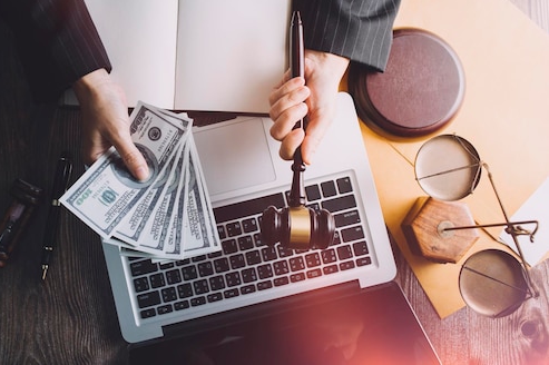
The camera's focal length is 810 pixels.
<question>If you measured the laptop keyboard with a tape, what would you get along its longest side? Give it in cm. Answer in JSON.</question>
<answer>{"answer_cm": 27.3}</answer>
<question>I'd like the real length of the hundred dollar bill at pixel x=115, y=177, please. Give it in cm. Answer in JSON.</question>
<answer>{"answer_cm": 14.8}</answer>
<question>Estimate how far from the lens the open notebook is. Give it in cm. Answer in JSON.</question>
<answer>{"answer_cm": 93.4}</answer>
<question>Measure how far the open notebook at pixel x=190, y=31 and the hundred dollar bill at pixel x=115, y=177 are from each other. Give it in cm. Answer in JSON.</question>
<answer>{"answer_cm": 19.2}</answer>
